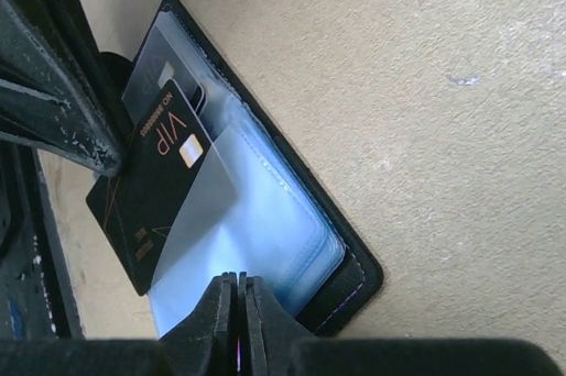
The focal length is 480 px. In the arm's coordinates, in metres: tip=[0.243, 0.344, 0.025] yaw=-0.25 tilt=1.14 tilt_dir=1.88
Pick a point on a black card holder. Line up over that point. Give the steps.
Black card holder: pixel (356, 280)
Going straight down, the gripper lands at: (264, 260)
Gap right in the picture: about 0.034 m
Gap up in the picture: about -0.003 m
Picture right, in the arm's axes = (cos(yaw), sin(yaw)) = (cos(-0.25), sin(-0.25)) = (0.969, -0.247)
Picture up, in the arm's axes = (-sin(yaw), cos(yaw)) = (0.247, 0.969)
Move = gap right * picture right + gap up * picture up = 0.034 * (0.969, -0.247) + (-0.003) * (0.247, 0.969) = (0.032, -0.011) m
Goal = tip + move = (0.243, 0.344) + (0.032, -0.011) = (0.275, 0.333) m
Length of the move = sqrt(0.032^2 + (-0.011)^2) = 0.034 m
Lined up before moving (within 0.02 m)? 0.034 >= 0.02, so no
